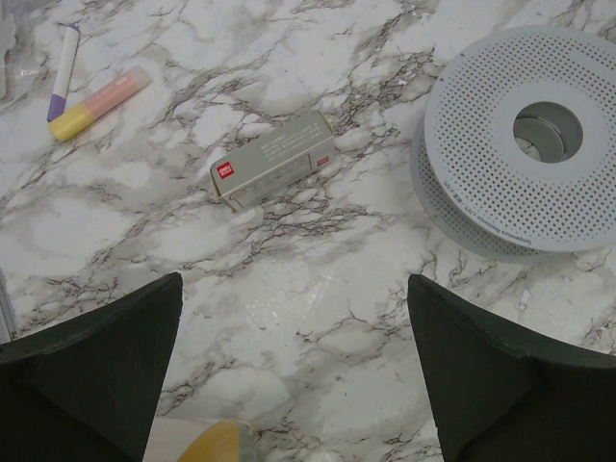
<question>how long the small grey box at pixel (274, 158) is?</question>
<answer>11.7 cm</answer>
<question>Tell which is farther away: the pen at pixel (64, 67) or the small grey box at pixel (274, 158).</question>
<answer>the pen</answer>
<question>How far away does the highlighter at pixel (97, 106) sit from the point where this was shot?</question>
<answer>40.4 cm</answer>
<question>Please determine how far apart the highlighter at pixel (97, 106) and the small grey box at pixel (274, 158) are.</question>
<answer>22.5 cm</answer>
